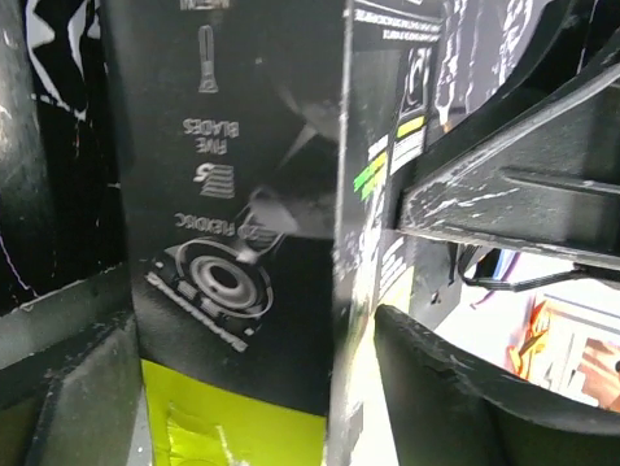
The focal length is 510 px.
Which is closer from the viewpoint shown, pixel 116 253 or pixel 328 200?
pixel 328 200

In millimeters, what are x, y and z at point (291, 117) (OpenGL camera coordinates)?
(-4, 21, -95)

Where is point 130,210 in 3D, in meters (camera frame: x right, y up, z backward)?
(-0.043, 0.005, -0.117)

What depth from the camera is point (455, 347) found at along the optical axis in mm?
114

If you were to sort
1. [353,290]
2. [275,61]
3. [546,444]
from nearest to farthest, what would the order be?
[546,444] → [275,61] → [353,290]

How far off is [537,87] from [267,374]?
0.160m

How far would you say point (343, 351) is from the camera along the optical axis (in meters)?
0.118

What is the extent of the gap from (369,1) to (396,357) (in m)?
0.089

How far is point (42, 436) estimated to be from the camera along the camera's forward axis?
0.077 m

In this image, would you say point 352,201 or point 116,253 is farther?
point 116,253

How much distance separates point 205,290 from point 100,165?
2.03 inches

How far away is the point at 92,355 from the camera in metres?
0.101

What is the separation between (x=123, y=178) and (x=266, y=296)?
0.043 metres

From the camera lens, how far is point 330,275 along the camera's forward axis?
102 millimetres

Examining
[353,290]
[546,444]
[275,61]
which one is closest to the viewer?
[546,444]

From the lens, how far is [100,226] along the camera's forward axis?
14.2 centimetres

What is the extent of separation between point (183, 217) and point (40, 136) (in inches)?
1.78

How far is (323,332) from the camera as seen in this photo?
10.9cm

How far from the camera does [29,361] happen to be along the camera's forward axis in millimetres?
94

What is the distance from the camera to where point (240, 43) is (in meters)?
0.095

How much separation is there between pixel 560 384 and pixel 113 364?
1337 millimetres

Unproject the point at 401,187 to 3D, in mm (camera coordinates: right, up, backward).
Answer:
(28, 14, -158)

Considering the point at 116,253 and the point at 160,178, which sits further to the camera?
the point at 116,253
